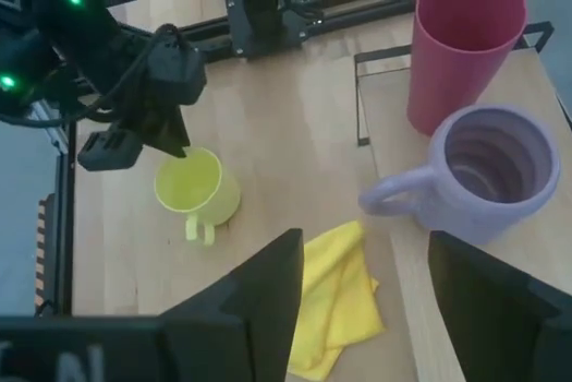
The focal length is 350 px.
1. Which way should the gripper drift, left or right, to bump into the purple mug at pixel (x=488, y=174)?
A: left B: right
B
2. Is there more horizontal room between the red tumbler at pixel (x=460, y=60) and the left edge of the photo than between it and the right edge?
A: yes B: no
A
3. Should someone push the red tumbler at pixel (x=460, y=60) leftward, as the camera sees it, to bring it within the gripper's reach?
A: yes B: no
A
4. With scissors working down from the picture's top, which of the red tumbler at pixel (x=460, y=60) or the purple mug at pixel (x=488, y=174) do they reach first?
A: the purple mug B: the red tumbler
B
